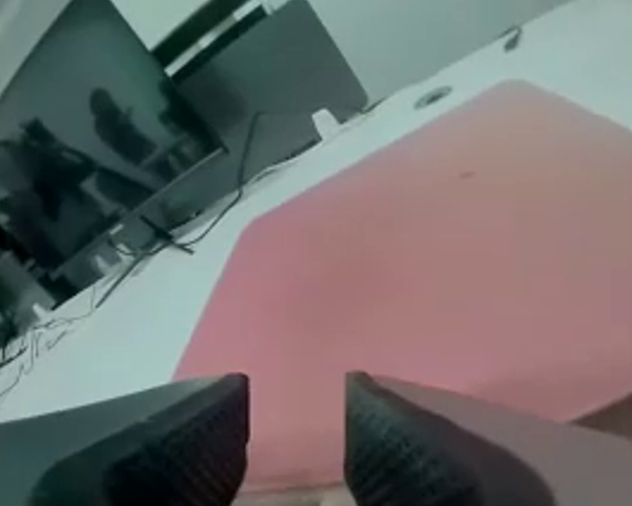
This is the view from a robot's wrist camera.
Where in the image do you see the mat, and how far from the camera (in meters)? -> <504, 247>, 0.233 m
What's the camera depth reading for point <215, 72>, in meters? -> 0.611 m
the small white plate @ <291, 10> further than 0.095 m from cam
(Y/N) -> not found
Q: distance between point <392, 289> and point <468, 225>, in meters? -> 0.077 m
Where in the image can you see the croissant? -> no croissant in this image
